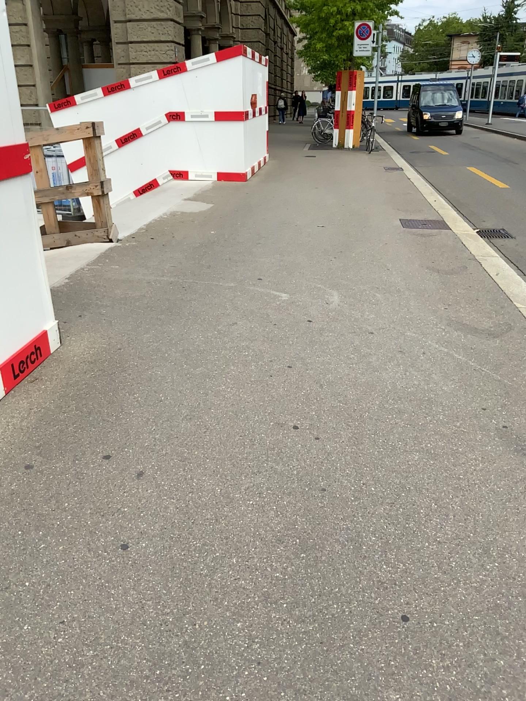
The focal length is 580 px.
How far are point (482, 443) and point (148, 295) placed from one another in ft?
8.67

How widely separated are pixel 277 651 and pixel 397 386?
1.70 metres

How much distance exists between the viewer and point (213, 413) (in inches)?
107

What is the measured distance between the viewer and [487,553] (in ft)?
6.28

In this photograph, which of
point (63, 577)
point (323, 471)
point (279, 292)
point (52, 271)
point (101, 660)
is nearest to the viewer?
point (101, 660)

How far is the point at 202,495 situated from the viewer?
7.09 ft

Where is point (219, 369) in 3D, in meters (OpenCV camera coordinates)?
(-0.24, 0.11, 3.14)

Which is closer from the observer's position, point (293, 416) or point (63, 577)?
point (63, 577)

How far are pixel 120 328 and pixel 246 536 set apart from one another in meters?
2.05

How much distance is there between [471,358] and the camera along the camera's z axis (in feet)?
11.0

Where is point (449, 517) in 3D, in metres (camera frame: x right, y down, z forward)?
(0.66, 0.60, 2.07)

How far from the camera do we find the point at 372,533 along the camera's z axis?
1.99 metres

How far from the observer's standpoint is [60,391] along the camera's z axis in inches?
113

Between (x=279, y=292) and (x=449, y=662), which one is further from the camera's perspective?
(x=279, y=292)

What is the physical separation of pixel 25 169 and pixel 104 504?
5.81ft

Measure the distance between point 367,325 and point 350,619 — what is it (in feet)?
7.67

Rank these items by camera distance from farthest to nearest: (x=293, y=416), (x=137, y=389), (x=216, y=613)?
(x=137, y=389) → (x=293, y=416) → (x=216, y=613)

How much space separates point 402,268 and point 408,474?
2980 mm

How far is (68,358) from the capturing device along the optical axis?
3229mm

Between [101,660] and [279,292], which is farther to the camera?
[279,292]

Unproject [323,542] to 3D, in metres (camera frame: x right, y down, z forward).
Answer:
(0.20, 0.65, 1.95)

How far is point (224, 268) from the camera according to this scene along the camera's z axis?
4.92 meters

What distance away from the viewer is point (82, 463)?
233cm
